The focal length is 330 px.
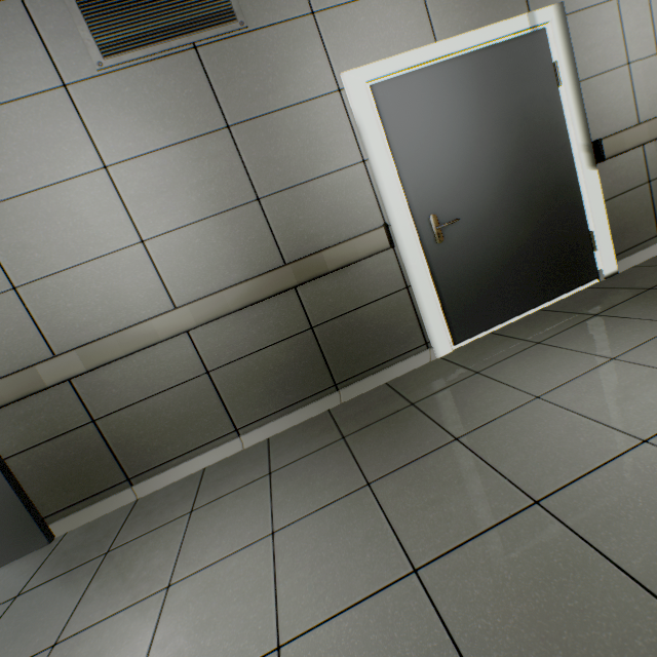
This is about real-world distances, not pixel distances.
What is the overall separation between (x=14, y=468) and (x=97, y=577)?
107 centimetres

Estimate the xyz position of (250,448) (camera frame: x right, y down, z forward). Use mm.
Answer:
(-576, 888, 2439)

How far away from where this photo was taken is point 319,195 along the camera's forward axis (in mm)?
2355

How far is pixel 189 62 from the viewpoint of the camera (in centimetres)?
209

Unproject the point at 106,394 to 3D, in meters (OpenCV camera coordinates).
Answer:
(-1.52, 0.45, 2.25)

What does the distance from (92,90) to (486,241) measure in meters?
2.88

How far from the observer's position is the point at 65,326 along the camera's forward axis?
214 centimetres

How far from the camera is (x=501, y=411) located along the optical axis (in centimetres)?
174

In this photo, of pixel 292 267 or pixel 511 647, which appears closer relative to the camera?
pixel 511 647

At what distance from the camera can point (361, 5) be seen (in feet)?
7.37

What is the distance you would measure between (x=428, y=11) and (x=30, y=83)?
2.63 metres

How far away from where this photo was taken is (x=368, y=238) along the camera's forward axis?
7.91ft

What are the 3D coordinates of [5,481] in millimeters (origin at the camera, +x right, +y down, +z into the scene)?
(-2079, 988, 2115)

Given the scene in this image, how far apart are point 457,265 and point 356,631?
92.8 inches

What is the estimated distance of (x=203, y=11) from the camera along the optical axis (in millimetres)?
2059

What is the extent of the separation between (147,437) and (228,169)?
6.40 ft

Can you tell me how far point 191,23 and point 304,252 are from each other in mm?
1551

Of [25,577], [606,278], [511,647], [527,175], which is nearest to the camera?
[511,647]

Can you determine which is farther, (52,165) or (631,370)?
(52,165)

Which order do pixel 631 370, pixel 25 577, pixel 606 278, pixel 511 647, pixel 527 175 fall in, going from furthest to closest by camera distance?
1. pixel 606 278
2. pixel 527 175
3. pixel 25 577
4. pixel 631 370
5. pixel 511 647

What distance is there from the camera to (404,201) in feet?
8.14

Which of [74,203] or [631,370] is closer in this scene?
[631,370]

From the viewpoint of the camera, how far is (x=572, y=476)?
1.23 metres
